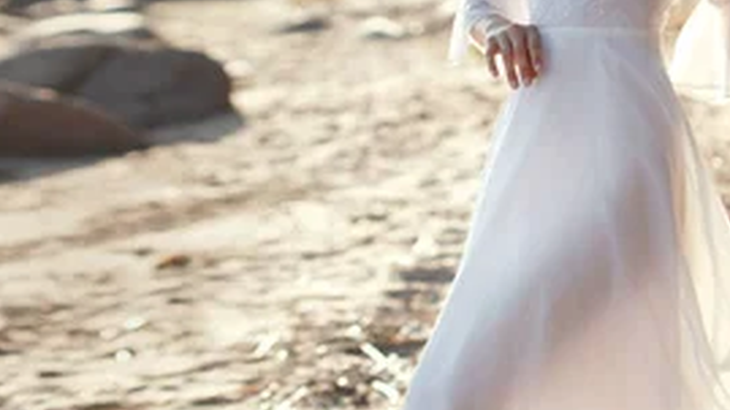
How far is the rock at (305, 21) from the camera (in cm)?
1433.6
